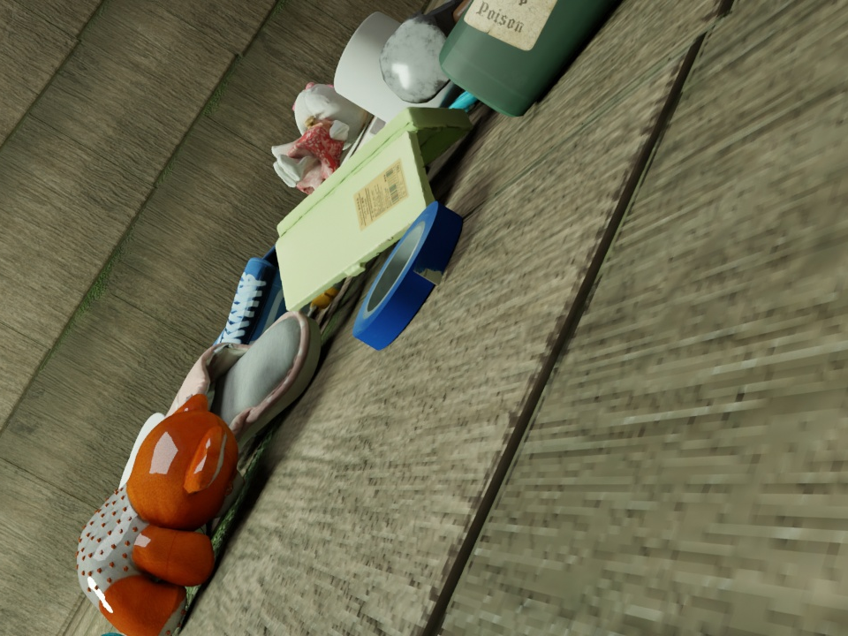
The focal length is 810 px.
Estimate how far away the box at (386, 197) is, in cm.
63.9
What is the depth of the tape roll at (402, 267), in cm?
48.8
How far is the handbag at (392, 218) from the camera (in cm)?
73.7
